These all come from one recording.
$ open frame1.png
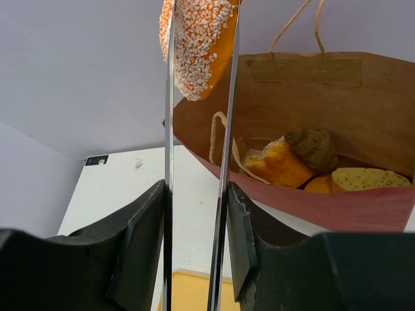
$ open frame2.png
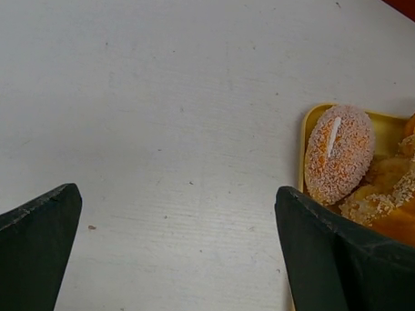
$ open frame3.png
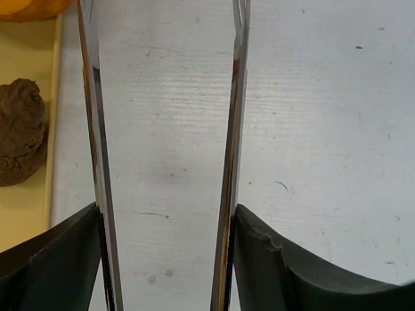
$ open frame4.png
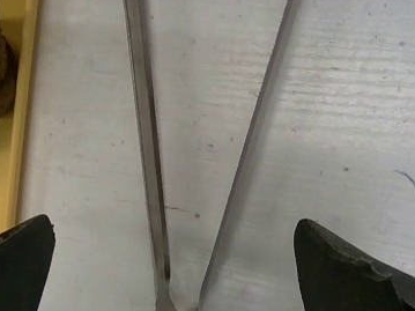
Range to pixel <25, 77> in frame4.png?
It's 22.8 centimetres away.
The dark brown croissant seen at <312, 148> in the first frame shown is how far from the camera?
Somewhere near 39.9 centimetres.
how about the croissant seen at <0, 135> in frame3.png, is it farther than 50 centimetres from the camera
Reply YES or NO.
NO
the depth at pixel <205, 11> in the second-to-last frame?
It's roughly 28.0 centimetres from the lens.
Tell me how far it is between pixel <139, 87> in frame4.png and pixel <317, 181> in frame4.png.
9.7 centimetres or so.
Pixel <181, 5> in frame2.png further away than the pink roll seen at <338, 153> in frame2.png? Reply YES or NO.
YES
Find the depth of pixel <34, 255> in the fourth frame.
Close to 13.2 centimetres.
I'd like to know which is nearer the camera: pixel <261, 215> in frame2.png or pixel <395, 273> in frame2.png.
Pixel <395, 273> in frame2.png is closer.
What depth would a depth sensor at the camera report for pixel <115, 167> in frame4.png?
About 23.0 centimetres from the camera.
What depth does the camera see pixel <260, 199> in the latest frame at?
The depth is 21.5 centimetres.
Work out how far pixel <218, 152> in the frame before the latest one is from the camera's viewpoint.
I'd say 28.4 centimetres.
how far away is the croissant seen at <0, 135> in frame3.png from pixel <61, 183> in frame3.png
I get 8.0 centimetres.
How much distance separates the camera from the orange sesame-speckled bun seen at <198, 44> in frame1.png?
I'd estimate 14.3 centimetres.
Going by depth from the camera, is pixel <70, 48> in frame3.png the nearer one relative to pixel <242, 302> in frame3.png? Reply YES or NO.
NO
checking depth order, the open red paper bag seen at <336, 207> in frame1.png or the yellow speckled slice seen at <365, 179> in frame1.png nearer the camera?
Going with the open red paper bag.
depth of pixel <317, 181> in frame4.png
That's 20.9 centimetres.
